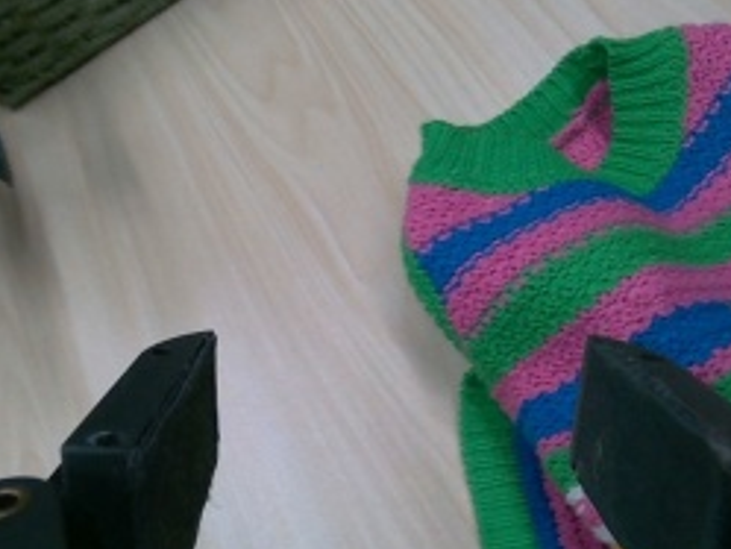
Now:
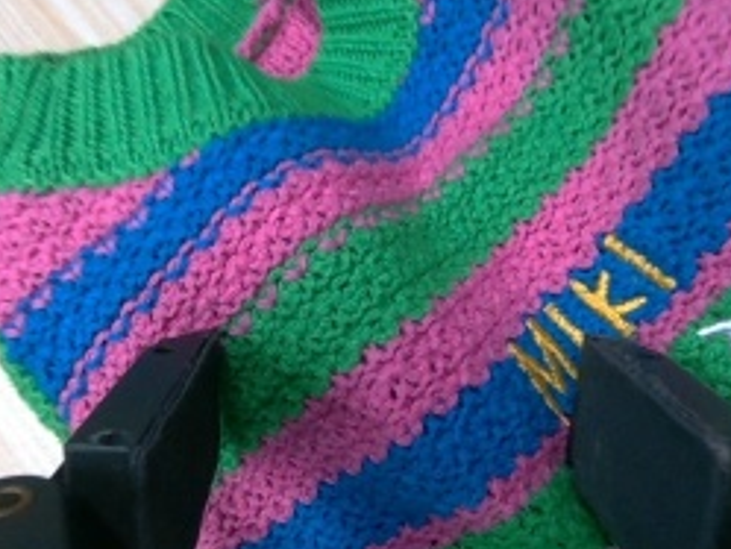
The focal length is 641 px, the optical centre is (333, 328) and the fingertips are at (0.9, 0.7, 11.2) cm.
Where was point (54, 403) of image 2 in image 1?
[439, 292]
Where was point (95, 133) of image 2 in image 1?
[487, 169]
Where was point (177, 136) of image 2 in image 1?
[536, 178]
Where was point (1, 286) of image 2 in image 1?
[421, 228]
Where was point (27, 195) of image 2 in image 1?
[445, 188]
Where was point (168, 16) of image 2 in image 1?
[514, 113]
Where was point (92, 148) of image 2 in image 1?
[484, 175]
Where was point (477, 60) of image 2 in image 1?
[715, 173]
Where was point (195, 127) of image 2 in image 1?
[545, 173]
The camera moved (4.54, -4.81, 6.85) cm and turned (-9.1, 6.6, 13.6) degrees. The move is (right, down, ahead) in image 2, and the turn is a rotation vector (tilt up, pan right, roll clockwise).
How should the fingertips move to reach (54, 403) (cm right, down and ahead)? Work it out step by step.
Match in image 1: (439, 292)
Lens distortion: small
Without the rotation = (439, 292) rotated by (9.1, -6.6, -13.6) degrees = (343, 174)
Shift in x = 343 − 54 = 289 px
Pixels from centre = 343 − 333 = 10 px
Depth = (focal length × move right − pixels from centre × move ahead) / shift = (641 × 4.54 − 10 × 6.85) / 289 = (2910.14 − 68.5) / 289 = 2841.64 / 289 = 9.8 cm
Right of the camera = (x − centre x) × depth / focal length = (54 − 333) × 9.8 / 641 = -4.3 cm
Down from the camera = (y − centre y) × depth / focal length = (403 − 328) × 9.8 / 641 = 1.1 cm
Offset = (right, down, depth) − fingertips = (-4.3, 1.1, 9.8) − (0.9, 0.7, 11.2) = (-5.2, 0.4, -1.4) cm
Would the fingertips close on that exact spot? no
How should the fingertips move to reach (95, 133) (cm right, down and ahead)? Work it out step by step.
Match in image 1: (487, 169)
Lens distortion: small
Without the rotation = (487, 169) rotated by (9.1, -6.6, -13.6) degrees = (362, 35)
Shift in x = 362 − 95 = 267 px
Pixels from centre = 362 − 333 = 29 px
Depth = (focal length × move right − pixels from centre × move ahead) / shift = (641 × 4.54 − 29 × 6.85) / 267 = (2910.14 − 198.65) / 267 = 2711.49 / 267 = 10.2 cm
Right of the camera = (x − centre x) × depth / focal length = (95 − 333) × 10.2 / 641 = -3.8 cm
Down from the camera = (y − centre y) × depth / focal length = (133 − 328) × 10.2 / 641 = -3.1 cm
Offset = (right, down, depth) − fingertips = (-3.8, -3.1, 10.2) − (0.9, 0.7, 11.2) = (-4.7, -3.8, -1.0) cm
Would the fingertips close on that exact spot? no
